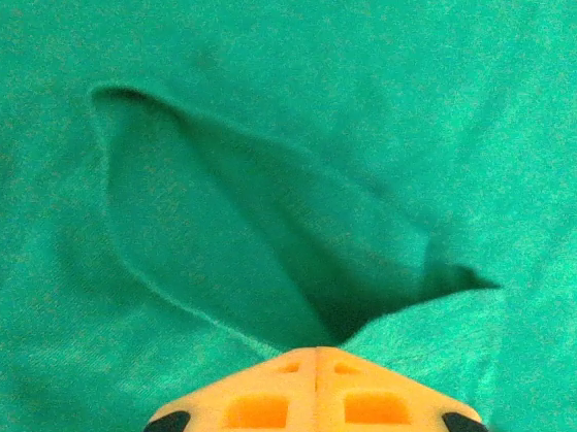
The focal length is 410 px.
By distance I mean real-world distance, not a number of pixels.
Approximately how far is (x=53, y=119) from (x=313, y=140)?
0.259 ft

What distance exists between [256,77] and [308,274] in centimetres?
6.8

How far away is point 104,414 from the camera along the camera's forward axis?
122 millimetres

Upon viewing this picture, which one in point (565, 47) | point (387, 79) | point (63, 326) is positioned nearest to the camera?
point (63, 326)

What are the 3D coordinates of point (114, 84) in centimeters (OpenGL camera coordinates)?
(-5.1, 3.9, -12.1)

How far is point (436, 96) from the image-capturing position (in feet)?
0.498

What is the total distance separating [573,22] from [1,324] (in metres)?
0.238

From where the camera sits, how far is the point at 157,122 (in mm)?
126

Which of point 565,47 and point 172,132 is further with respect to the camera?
point 565,47

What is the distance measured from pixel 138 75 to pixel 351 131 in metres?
0.071

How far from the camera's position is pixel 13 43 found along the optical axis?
0.116 metres

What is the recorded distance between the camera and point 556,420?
17.7 centimetres

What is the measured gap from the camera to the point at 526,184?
16.6cm

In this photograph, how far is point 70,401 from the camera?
4.72 inches

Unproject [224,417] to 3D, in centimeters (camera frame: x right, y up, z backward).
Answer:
(-1.0, -3.2, -6.5)

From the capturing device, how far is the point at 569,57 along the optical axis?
16.8 centimetres

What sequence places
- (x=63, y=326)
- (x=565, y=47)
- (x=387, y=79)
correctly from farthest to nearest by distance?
(x=565, y=47)
(x=387, y=79)
(x=63, y=326)

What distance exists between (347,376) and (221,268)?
66 mm

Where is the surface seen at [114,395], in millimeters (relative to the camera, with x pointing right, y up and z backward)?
(-52, -54, -122)

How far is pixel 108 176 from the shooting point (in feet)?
0.401

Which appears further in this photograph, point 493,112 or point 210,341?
point 493,112

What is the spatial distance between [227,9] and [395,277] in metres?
0.108
